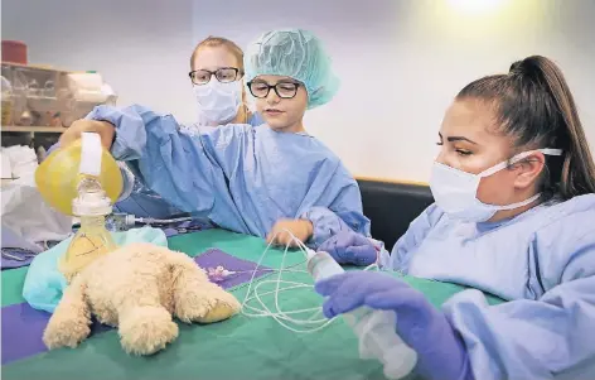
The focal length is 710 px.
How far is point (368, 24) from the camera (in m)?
2.042
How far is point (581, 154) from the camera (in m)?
1.084
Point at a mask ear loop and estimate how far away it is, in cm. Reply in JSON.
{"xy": [518, 159], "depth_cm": 107.9}
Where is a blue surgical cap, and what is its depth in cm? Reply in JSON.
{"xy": [294, 62], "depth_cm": 149.4}
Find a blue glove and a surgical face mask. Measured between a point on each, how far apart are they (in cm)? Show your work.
Blue glove: pixel (409, 320), depth ≈ 78.6 cm
Surgical face mask: pixel (467, 190), depth ≈ 110.2 cm
Difference across the image ≈ 20.1 cm
Depth difference = 110.2 - 78.6 = 31.6 cm
Distance = √(difference across the image² + depth difference²) = √(20.1² + 31.6²) = 37.5 cm
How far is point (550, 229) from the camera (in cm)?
100.3
